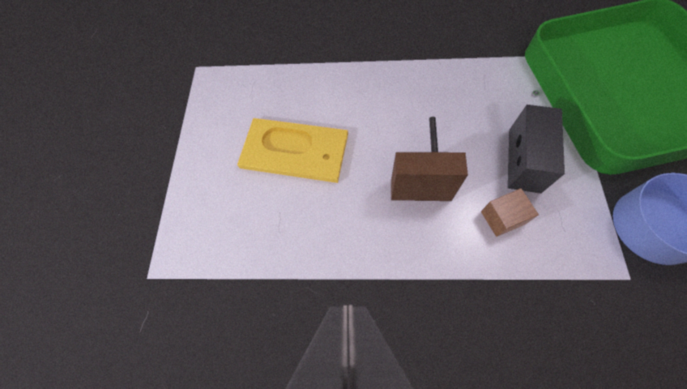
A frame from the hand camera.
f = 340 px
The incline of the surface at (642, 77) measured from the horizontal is 0 deg.
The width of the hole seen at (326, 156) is 10 mm.
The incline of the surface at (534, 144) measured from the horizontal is 0 deg.
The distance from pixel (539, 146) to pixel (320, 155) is 285 mm.
